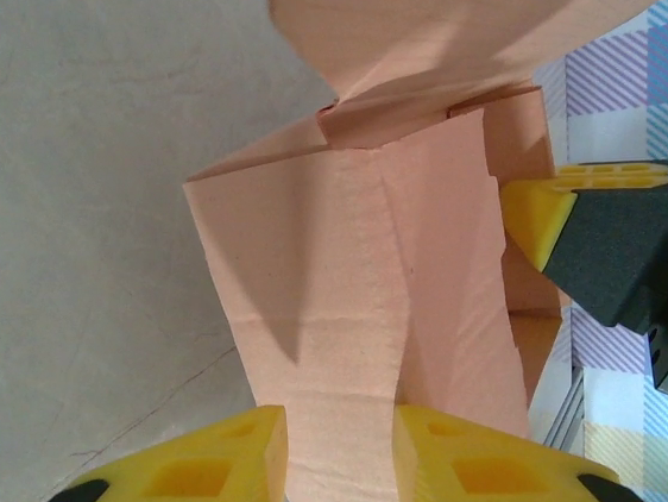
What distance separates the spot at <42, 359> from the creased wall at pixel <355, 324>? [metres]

0.078 m

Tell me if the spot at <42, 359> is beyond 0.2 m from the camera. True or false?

False

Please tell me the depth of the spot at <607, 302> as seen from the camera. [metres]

0.178 m

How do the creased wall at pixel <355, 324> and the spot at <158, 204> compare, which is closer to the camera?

The creased wall at pixel <355, 324>

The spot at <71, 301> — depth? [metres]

0.117 m

